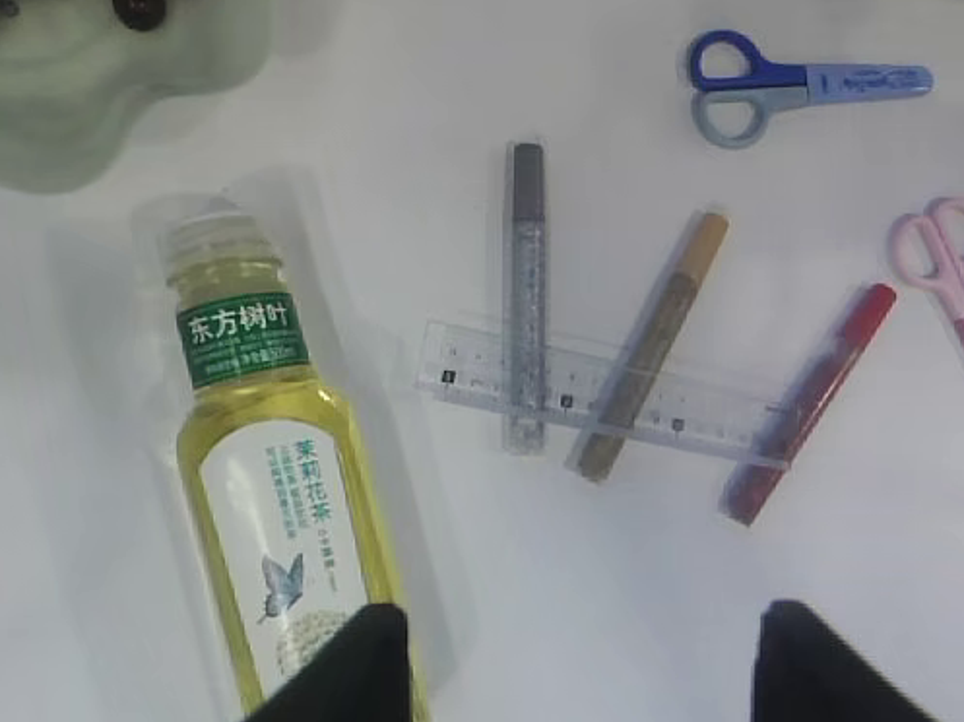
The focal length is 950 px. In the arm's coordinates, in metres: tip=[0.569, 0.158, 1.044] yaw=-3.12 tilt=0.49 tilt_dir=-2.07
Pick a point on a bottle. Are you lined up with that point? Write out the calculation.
Bottle: pixel (278, 509)
Where the gripper would land: (401, 524)
Offset right in the image ≈ -0.046 m
Offset up in the image ≈ 0.009 m
Image right, in the arm's axes = (cos(yaw), sin(yaw)) = (cos(-3.12), sin(-3.12)) = (-1.000, -0.022)
Image up, in the arm's axes = (-sin(yaw), cos(yaw)) = (0.022, -1.000)
Move = offset right × image right + offset up × image up = -0.046 × (-1.000, -0.022) + 0.009 × (0.022, -1.000) = (0.046, -0.008) m
Goal = tip + move = (0.569, 0.158) + (0.046, -0.008) = (0.615, 0.150) m
Distance to move = √(0.046² + (-0.008)²) = 0.047 m
Lined up (within 0.02 m)? 0.047 ≥ 0.02, so no
